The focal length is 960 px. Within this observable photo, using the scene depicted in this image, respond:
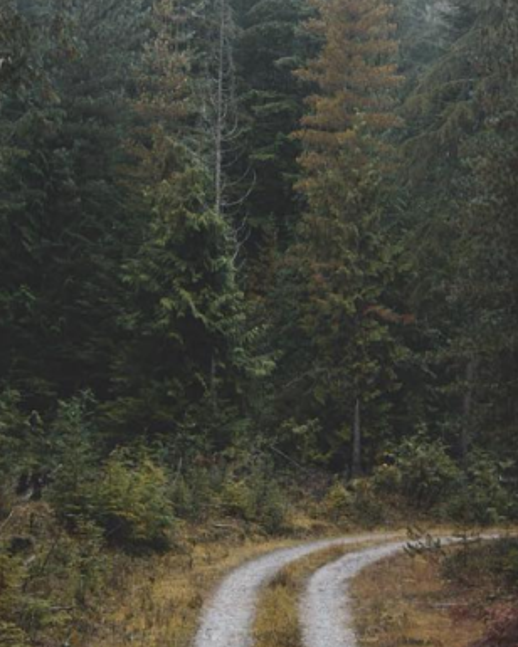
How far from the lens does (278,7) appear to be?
5508cm

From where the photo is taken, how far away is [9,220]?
46763 mm

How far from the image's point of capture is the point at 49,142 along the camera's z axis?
4787 centimetres

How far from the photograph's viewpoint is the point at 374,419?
148 feet

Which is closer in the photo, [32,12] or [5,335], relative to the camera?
[5,335]

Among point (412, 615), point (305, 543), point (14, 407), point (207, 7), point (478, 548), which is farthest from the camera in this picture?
point (207, 7)

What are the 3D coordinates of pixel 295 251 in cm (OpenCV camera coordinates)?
(170, -336, 4643)

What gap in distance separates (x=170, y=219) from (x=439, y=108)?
1241 centimetres

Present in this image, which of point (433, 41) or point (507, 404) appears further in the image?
point (433, 41)

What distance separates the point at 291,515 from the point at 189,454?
4.64m

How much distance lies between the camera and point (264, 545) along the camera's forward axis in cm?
3231

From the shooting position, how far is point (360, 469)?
44.2 metres

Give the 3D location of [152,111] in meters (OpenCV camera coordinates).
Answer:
(-5.18, -10.11, 47.52)

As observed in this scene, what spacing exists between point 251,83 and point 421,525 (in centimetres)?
2765

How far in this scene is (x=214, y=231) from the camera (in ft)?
130

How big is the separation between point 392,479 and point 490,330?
19.4 m

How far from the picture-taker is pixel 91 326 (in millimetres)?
45020

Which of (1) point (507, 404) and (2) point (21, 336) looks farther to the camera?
(2) point (21, 336)

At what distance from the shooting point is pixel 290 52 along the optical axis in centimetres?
5524

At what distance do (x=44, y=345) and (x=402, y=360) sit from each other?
16872 mm

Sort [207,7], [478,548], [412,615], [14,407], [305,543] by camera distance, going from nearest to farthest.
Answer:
[412,615]
[478,548]
[305,543]
[14,407]
[207,7]

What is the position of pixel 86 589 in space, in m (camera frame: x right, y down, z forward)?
(-3.86, 5.94, 20.99)

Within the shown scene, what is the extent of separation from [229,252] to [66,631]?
25450mm
